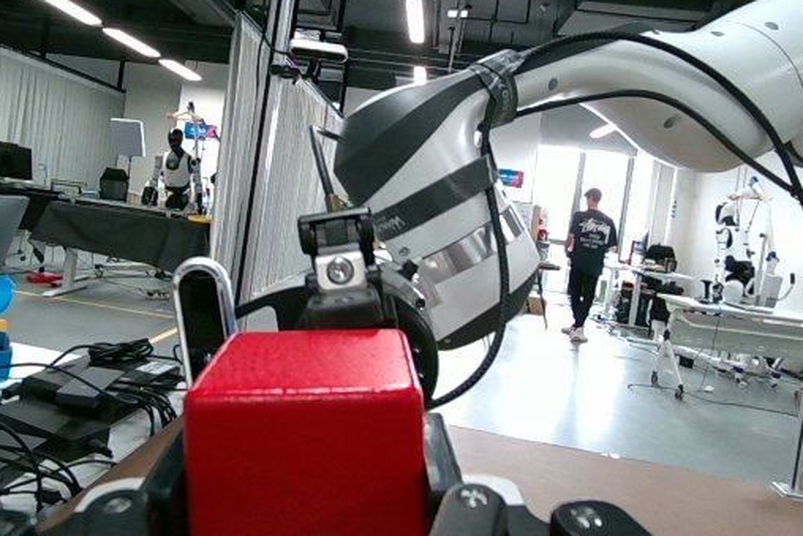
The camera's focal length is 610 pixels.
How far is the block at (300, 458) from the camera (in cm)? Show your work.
Physical span ≈ 4.8 cm
Edge pixels: (185, 461), (424, 456)
Span in the image = √((424 − 185)² + (461 − 456)²) = 239 px
Depth = focal length × physical span ÷ span in the image = 610 × 4.8 ÷ 239 = 12.3 cm
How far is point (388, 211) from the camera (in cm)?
43.0
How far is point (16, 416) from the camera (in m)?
0.971
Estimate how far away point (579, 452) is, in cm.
127.9
